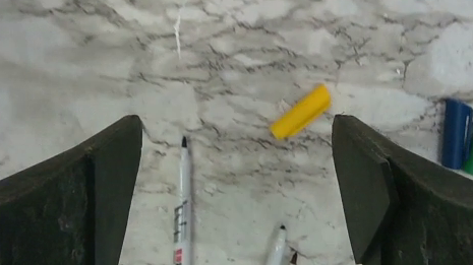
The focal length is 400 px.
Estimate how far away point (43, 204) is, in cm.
7.8
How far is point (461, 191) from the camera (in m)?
0.08
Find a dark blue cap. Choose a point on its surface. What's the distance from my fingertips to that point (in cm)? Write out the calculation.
Where the fingertips would meet: at (236, 123), depth ≈ 14.9 cm
Dark blue cap: at (458, 127), depth ≈ 23.6 cm
Ahead = object depth − fingertip depth = 23.6 − 14.9 = 8.7 cm
Right of the fingertips ≈ 12.7 cm
Down from the fingertips ≈ 1.3 cm
Straight-line distance = √(ahead² + right² + down²) = √(8.7² + 12.7² + 1.3²) = 15.4 cm
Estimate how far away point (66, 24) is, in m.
0.25
